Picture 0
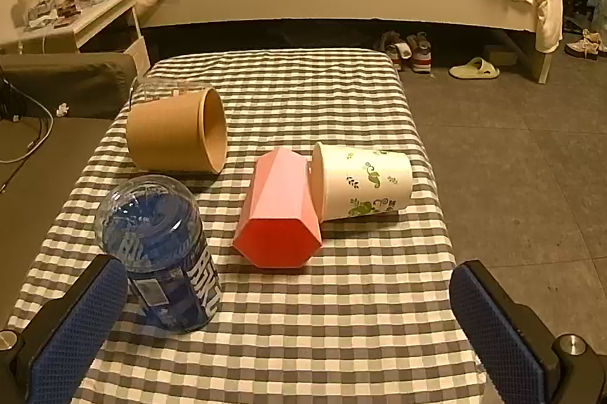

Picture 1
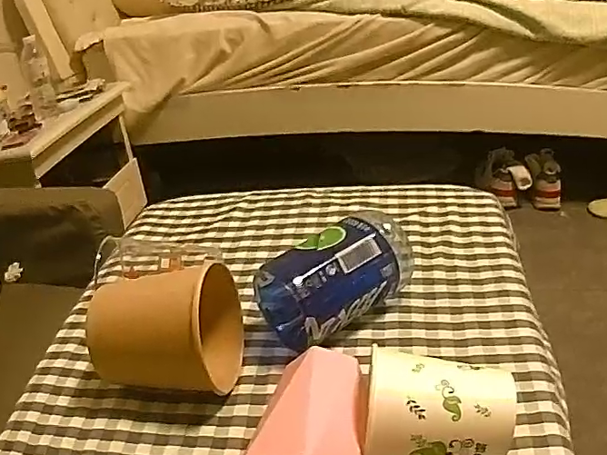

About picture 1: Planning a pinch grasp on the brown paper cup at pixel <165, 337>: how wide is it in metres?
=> About 0.078 metres, judging by the image.
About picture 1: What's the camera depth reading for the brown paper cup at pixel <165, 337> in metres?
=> It's roughly 0.328 metres from the lens.
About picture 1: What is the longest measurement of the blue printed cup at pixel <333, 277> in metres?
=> I'd put the blue printed cup at pixel <333, 277> at 0.122 metres.
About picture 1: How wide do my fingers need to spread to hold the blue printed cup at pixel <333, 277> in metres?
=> Something like 0.070 metres.
